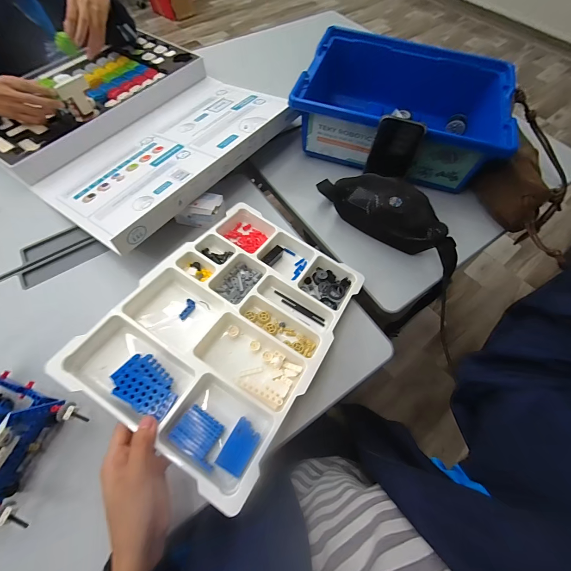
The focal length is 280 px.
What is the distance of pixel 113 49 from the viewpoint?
77.0 cm

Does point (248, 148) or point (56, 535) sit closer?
point (56, 535)

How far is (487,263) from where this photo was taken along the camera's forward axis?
1.319 meters

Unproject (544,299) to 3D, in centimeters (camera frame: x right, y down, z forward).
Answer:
(30.8, 1.6, 33.5)

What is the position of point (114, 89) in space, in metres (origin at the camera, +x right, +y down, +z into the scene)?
(-0.421, -0.484, 0.697)

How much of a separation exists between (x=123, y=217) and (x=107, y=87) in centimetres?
44.4

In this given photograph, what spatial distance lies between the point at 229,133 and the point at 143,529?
67.3cm

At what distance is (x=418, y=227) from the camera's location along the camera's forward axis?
47.7 centimetres

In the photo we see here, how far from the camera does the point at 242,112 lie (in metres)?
0.668

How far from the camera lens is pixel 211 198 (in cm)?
52.3

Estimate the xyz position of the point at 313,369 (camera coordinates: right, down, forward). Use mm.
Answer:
(38, 112, 377)

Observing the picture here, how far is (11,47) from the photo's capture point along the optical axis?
2.465ft

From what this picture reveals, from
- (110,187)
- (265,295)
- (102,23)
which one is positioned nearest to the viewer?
(265,295)

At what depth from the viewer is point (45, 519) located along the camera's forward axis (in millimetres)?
360

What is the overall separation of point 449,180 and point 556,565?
58.3cm

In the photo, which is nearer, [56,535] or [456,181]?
[56,535]

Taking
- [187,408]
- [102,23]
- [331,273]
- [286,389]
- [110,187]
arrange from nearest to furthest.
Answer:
[187,408] < [286,389] < [331,273] < [110,187] < [102,23]

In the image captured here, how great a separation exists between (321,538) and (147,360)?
264 millimetres

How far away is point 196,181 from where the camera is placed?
0.488 metres

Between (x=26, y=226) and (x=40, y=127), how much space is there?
0.749 feet

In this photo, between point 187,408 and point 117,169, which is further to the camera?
point 117,169

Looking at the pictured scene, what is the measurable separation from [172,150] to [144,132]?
0.520ft

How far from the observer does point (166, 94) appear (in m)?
0.700
